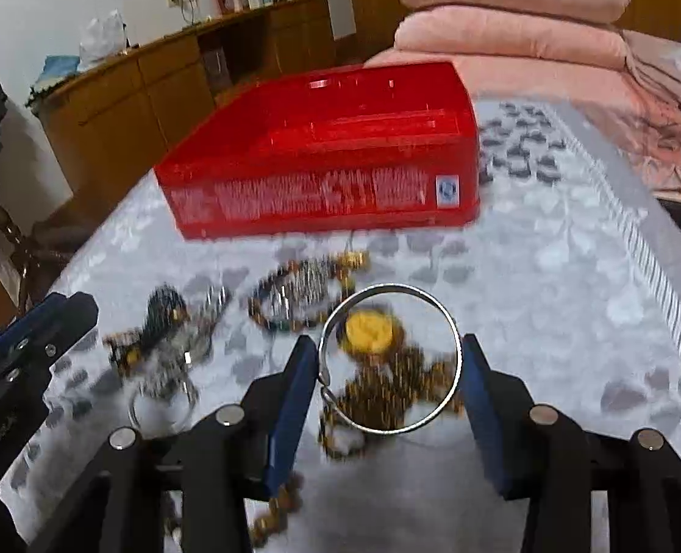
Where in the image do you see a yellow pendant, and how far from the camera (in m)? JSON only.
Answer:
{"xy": [368, 329], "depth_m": 0.192}

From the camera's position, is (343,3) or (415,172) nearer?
(415,172)

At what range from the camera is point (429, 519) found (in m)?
0.123

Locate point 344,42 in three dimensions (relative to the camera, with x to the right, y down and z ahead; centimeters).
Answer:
(-2.6, -236.3, 327.5)

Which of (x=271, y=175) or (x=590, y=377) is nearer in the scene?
(x=590, y=377)

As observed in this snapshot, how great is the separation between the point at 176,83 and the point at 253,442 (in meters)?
1.886

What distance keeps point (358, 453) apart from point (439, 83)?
0.382m

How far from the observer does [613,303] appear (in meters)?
0.171

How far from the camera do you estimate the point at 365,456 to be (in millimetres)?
150

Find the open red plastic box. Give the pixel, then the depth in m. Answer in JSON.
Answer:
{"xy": [325, 164], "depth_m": 0.230}

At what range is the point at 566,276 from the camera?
0.636 feet

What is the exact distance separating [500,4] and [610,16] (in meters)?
0.286

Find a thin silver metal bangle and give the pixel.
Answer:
[389, 358]

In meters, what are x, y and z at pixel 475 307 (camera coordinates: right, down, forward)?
(0.073, 0.018, 0.195)

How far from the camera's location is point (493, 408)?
3.00 inches

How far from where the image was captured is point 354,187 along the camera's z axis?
0.783ft

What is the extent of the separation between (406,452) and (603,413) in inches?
3.62

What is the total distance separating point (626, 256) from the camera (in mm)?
191

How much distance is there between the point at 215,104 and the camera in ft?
5.760

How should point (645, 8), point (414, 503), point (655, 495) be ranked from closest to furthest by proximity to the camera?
point (655, 495) → point (414, 503) → point (645, 8)
